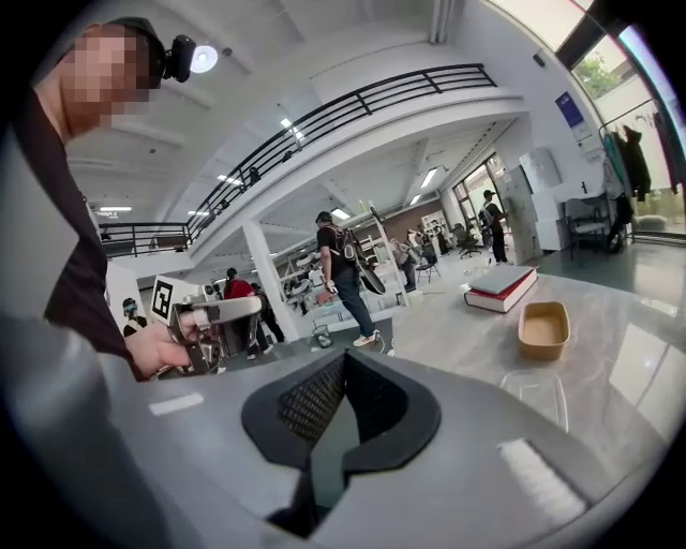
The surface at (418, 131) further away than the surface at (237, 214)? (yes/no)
No.
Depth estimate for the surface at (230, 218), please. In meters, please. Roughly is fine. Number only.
2.6
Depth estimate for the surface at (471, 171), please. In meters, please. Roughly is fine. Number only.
3.7
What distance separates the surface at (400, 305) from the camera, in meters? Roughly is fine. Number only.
3.0
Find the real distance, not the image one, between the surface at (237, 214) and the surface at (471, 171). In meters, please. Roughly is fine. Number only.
6.2
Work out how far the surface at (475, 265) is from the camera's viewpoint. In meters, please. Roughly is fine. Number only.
3.5
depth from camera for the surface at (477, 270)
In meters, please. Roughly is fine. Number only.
3.1
